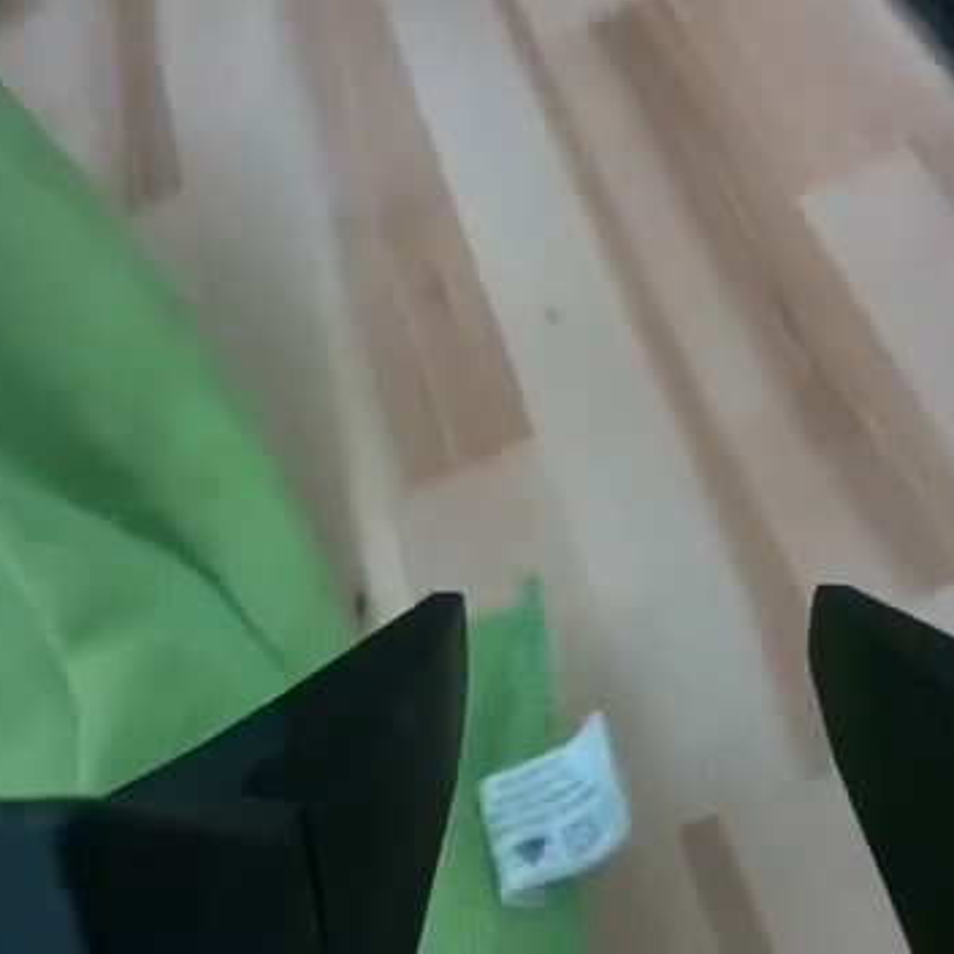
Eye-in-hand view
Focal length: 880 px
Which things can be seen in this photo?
A green cloth with a white tag, a wooden surface and the dark jaws of a gripper are in view.

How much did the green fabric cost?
The photo can't show what the fabric cost, so I can't tell.

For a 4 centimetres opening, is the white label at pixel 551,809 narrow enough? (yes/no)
yes

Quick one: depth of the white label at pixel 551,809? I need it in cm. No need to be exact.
Approximately 14 centimetres.

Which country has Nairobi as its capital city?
Nairobi is the capital city of Kenya.

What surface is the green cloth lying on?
A wooden surface

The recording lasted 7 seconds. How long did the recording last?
7 seconds

